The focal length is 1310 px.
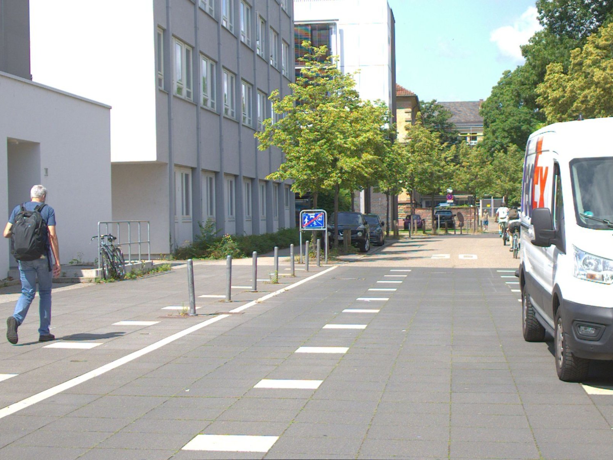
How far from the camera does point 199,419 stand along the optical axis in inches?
370

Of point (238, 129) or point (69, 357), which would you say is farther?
point (238, 129)

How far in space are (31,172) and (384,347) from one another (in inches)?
680

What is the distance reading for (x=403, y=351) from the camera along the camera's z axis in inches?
560

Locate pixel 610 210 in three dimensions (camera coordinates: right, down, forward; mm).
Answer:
(2963, -190, 12848)

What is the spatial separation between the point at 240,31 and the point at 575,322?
43843mm

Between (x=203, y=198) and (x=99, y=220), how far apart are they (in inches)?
520

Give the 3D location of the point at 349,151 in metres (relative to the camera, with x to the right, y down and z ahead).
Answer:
(1.58, -2.87, 48.37)

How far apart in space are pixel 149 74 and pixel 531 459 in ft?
111

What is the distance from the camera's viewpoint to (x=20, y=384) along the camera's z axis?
11.3 m

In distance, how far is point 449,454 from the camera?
827 centimetres

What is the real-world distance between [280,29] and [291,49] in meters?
4.55

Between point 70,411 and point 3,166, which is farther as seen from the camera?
point 3,166

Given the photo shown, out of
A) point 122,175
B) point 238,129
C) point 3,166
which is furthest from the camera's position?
point 238,129

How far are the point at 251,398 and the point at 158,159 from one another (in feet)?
100

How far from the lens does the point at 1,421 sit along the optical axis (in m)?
9.29

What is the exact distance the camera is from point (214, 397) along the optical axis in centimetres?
1059

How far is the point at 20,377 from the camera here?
11.7 metres

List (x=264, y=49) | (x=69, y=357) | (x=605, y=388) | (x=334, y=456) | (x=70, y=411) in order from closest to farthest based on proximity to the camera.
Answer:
(x=334, y=456) → (x=70, y=411) → (x=605, y=388) → (x=69, y=357) → (x=264, y=49)

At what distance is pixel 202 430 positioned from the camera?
905 centimetres

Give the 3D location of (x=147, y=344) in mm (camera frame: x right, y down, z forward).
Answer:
(-1789, 1279, 14750)

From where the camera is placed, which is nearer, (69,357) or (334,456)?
(334,456)

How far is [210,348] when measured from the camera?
14.5 metres
